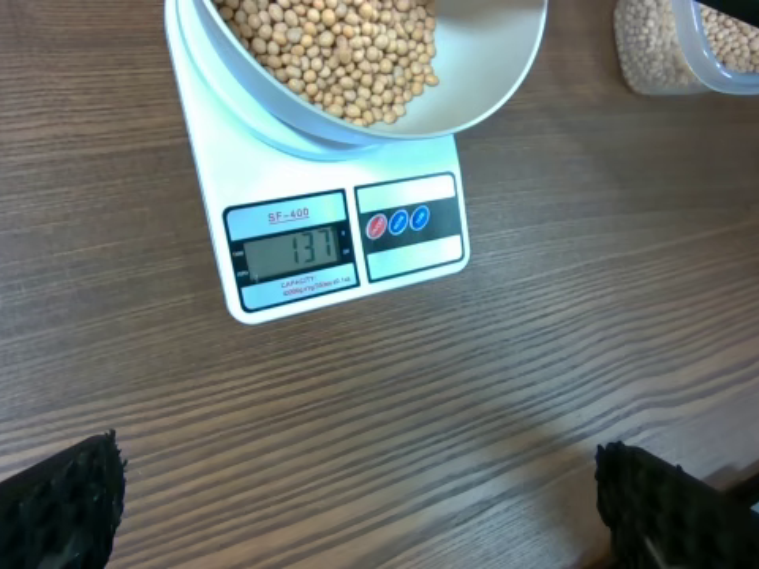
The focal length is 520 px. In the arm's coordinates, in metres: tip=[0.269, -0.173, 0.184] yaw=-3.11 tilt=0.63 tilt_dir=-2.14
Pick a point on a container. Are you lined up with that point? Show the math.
Container: pixel (672, 65)
Where the gripper would land if lowered straight down: (229, 365)
Offset right in the image ≈ 0.292 m
Offset up in the image ≈ 0.207 m
Image right, in the arm's axes = (cos(yaw), sin(yaw)) = (cos(-3.11), sin(-3.11)) = (-1.000, -0.032)
Image up, in the arm's axes = (-sin(yaw), cos(yaw)) = (0.032, -1.000)
Move = offset right × image right + offset up × image up = 0.292 × (-1.000, -0.032) + 0.207 × (0.032, -1.000) = (-0.285, -0.216) m
Target = tip + move = (0.269, -0.173) + (-0.285, -0.216) = (-0.016, -0.389) m
Length of the move = √((-0.285)² + (-0.216)²) = 0.358 m
Lined up (within 0.02 m)? 0.358 ≥ 0.02, so no
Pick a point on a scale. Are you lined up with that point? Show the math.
Scale: pixel (337, 215)
Where the gripper would land if lowered straight down: (229, 365)
Offset right in the image ≈ 0.053 m
Offset up in the image ≈ 0.082 m
Image right, in the arm's axes = (cos(yaw), sin(yaw)) = (cos(-3.11), sin(-3.11)) = (-1.000, -0.032)
Image up, in the arm's axes = (-sin(yaw), cos(yaw)) = (0.032, -1.000)
Move = offset right × image right + offset up × image up = 0.053 × (-1.000, -0.032) + 0.082 × (0.032, -1.000) = (-0.050, -0.084) m
Target = tip + move = (0.269, -0.173) + (-0.050, -0.084) = (0.219, -0.257) m
Length of the move = √((-0.050)² + (-0.084)²) = 0.098 m
Lined up (within 0.02 m)? 0.098 ≥ 0.02, so no
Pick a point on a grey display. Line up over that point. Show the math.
Grey display: pixel (288, 253)
Where the gripper would land if lowered straight down: (229, 365)
Offset right in the image ≈ 0.027 m
Offset up in the image ≈ 0.059 m
Image right, in the arm's axes = (cos(yaw), sin(yaw)) = (cos(-3.11), sin(-3.11)) = (-1.000, -0.032)
Image up, in the arm's axes = (-sin(yaw), cos(yaw)) = (0.032, -1.000)
Move = offset right × image right + offset up × image up = 0.027 × (-1.000, -0.032) + 0.059 × (0.032, -1.000) = (-0.025, -0.060) m
Target = tip + move = (0.269, -0.173) + (-0.025, -0.060) = (0.244, -0.233) m
Length of the move = √((-0.025)² + (-0.060)²) = 0.065 m
Lined up already (within 0.02 m)? 0.065 ≥ 0.02, so no
